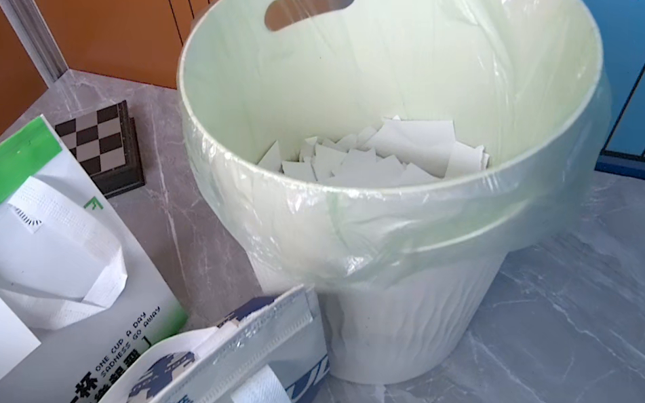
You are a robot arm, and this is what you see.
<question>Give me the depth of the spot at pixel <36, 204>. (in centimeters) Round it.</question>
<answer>32 centimeters</answer>
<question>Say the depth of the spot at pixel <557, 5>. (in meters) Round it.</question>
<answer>0.33 meters</answer>
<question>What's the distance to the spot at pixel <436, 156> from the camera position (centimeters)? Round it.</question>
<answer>50 centimeters</answer>
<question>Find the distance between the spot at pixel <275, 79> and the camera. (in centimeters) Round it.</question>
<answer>44 centimeters</answer>
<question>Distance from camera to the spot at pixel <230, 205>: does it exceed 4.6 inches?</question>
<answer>yes</answer>
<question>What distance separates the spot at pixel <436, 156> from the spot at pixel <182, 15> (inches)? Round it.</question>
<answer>17 inches</answer>
